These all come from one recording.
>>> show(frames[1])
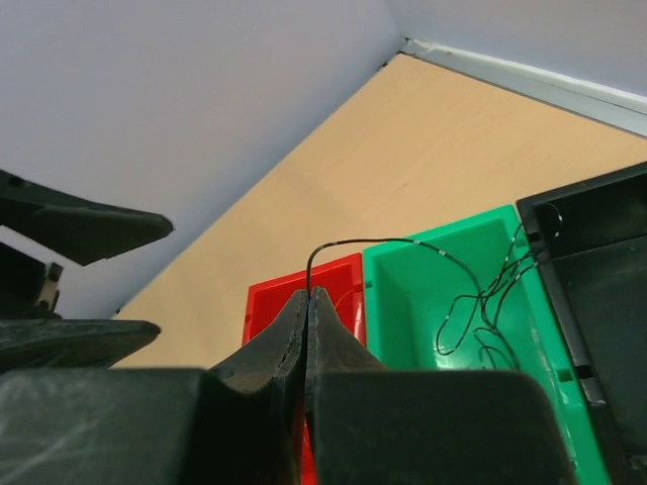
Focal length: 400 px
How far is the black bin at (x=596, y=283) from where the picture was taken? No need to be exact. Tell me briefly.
30cm.
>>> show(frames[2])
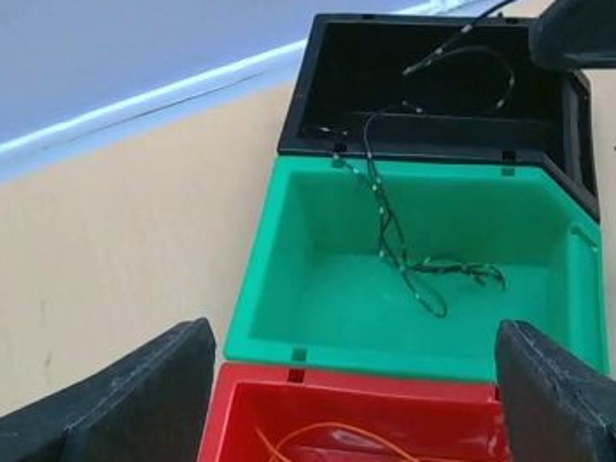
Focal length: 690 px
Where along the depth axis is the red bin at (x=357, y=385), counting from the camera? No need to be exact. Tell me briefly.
Depth: 29cm.
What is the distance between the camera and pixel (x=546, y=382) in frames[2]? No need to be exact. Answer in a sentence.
It's 10cm away.
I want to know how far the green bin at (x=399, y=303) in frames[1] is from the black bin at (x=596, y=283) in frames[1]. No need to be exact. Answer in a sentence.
It's about 15cm.
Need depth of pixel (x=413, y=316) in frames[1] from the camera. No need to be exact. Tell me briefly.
Maybe 36cm.
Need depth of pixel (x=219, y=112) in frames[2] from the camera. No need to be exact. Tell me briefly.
52cm.
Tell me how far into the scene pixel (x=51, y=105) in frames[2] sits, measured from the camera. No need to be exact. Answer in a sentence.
I'd estimate 52cm.
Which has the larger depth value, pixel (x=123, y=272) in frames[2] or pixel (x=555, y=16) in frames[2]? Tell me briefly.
Looks like pixel (x=123, y=272) in frames[2].
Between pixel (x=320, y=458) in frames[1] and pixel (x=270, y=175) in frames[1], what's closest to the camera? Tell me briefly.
Looks like pixel (x=320, y=458) in frames[1].
